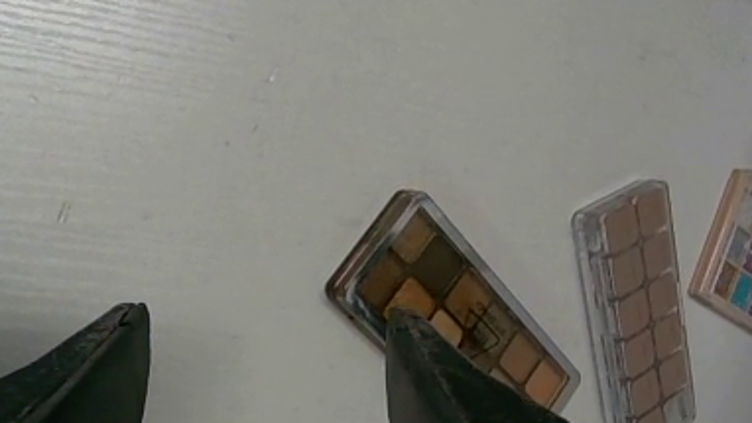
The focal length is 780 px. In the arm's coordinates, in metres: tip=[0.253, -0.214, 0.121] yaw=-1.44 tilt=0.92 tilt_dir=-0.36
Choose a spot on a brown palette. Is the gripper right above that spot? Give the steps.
Brown palette: at (434, 282)
Going straight down, the gripper lands at: (94, 257)
Offset right in the image: about 0.130 m
Offset up in the image: about -0.017 m
Image right, in the arm's axes = (cos(yaw), sin(yaw)) = (cos(-1.44), sin(-1.44)) = (0.130, -0.991)
Image up, in the arm's axes = (-sin(yaw), cos(yaw)) = (0.991, 0.130)
Move = offset right * image right + offset up * image up = 0.130 * (0.130, -0.991) + (-0.017) * (0.991, 0.130) = (0.000, -0.131) m
New position = tip + move = (0.253, -0.214) + (0.000, -0.131) = (0.253, -0.345) m
Length of the move = sqrt(0.000^2 + (-0.131)^2) = 0.131 m
Lined up (within 0.02 m)? 0.131 >= 0.02, so no
